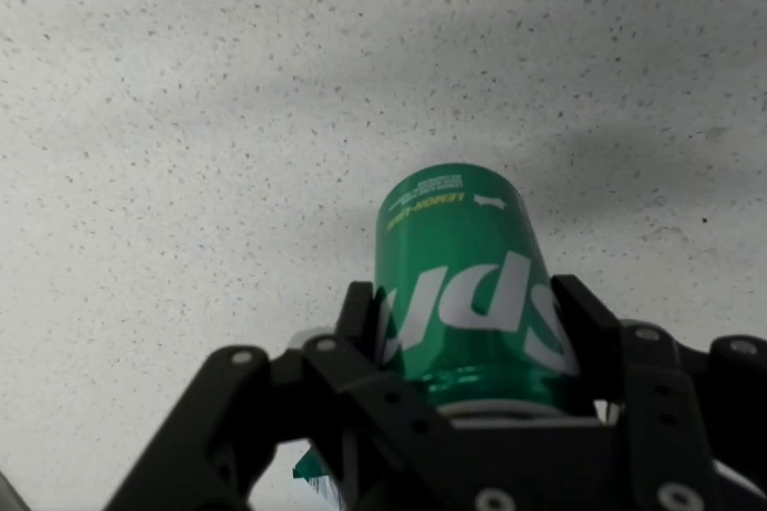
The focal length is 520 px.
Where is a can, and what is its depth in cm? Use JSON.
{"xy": [472, 339], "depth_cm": 12.4}
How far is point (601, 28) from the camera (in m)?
0.24
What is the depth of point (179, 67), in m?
0.26
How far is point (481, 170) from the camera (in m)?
0.18
